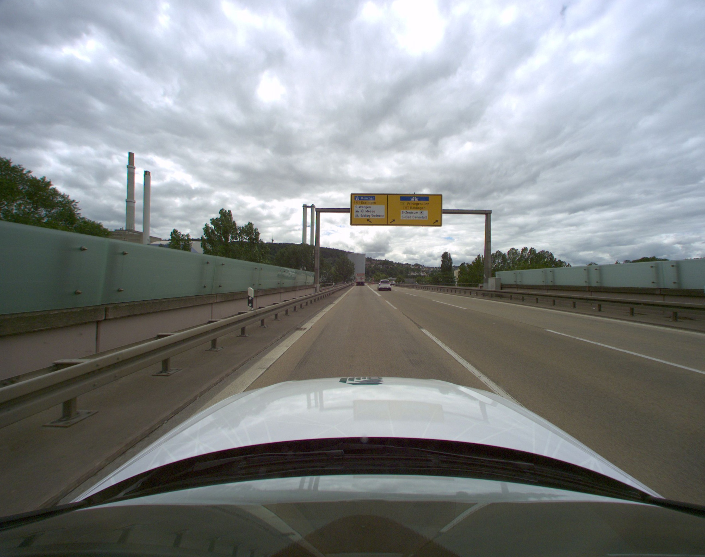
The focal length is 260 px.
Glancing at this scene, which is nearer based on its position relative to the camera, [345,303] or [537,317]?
[537,317]

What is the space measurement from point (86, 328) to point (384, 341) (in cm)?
534

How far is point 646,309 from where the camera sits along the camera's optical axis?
10.4m

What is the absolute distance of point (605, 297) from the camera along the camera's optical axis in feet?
39.9

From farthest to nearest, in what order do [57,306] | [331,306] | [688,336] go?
[331,306] > [688,336] > [57,306]

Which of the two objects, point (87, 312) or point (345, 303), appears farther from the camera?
point (345, 303)

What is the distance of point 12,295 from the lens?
9.73 ft

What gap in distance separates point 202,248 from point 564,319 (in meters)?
29.8

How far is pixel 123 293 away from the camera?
4.43 meters

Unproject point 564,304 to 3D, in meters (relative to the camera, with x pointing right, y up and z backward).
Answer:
(11.00, -1.45, -14.00)

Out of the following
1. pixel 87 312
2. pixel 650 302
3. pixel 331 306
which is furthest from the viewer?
pixel 331 306

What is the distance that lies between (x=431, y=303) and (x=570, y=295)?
687 centimetres

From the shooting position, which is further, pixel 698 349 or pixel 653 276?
pixel 653 276

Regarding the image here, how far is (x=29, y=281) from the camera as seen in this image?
3168mm

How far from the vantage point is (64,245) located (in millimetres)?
3462

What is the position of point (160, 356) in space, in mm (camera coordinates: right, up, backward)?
(-2607, -1043, -3488)

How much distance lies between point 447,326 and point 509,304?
9.24m

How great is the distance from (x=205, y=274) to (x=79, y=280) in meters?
2.93

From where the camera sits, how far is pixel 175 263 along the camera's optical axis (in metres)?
5.55

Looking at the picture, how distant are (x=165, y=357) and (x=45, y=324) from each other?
4.34ft

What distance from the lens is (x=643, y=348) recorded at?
18.1ft

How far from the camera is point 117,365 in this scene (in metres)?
2.92

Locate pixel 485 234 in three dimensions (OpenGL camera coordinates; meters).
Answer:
(11.42, 3.71, -23.48)
